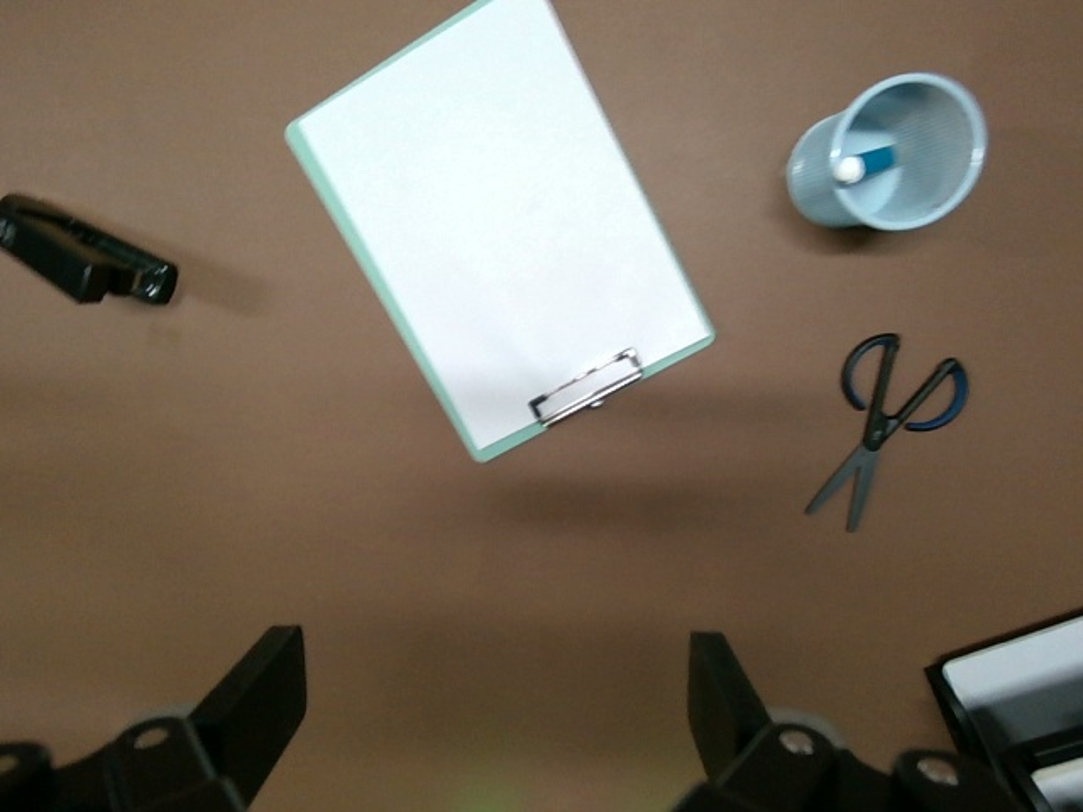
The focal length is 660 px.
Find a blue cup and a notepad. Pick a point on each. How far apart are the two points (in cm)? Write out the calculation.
Blue cup: pixel (892, 161), depth: about 46.5 cm
Notepad: pixel (471, 176), depth: about 50.7 cm
Gap across the image: about 30.6 cm
Depth gap = 50.7 - 46.5 = 4.2 cm
Total distance = sqrt(gap across the image^2 + depth gap^2) = sqrt(30.6^2 + 4.2^2) = 30.9 cm
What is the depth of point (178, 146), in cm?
52.1
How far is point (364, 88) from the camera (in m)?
0.500
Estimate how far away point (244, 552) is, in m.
0.591
